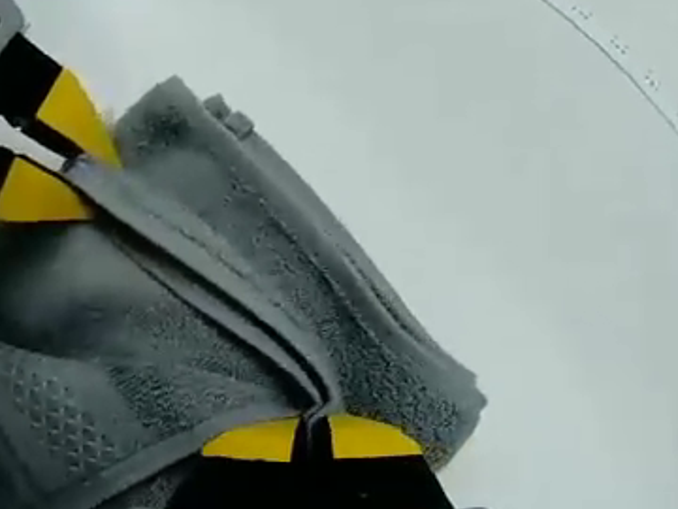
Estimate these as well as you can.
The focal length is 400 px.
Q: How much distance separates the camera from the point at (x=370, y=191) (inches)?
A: I'd estimate 6.6 in.
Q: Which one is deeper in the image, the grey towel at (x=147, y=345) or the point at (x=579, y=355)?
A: The point at (x=579, y=355), it's more distant.
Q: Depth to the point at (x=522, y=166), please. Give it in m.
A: That's 0.182 m.
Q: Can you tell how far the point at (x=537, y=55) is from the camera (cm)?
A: 21.5 cm.
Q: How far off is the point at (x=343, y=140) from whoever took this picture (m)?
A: It's 0.174 m away.
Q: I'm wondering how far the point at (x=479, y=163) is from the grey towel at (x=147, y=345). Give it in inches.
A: I'd say 6.4 in.
